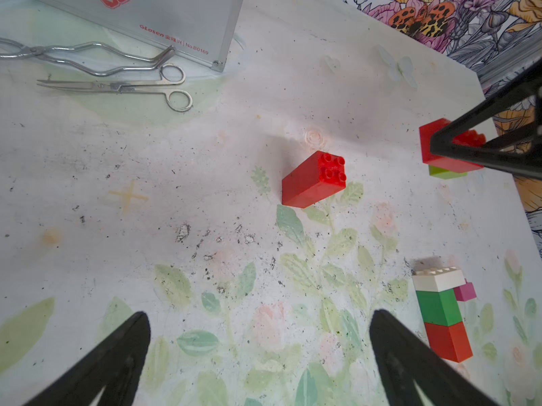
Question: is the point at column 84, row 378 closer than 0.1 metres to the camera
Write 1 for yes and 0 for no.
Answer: 1

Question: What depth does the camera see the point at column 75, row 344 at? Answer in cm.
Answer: 17.2 centimetres

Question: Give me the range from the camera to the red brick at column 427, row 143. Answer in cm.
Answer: 20.0 centimetres

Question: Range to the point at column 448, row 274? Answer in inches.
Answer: 12.7 inches

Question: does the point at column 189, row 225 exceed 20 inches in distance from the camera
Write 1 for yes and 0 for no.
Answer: 0

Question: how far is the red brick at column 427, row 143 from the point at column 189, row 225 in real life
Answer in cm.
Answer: 23.0 centimetres

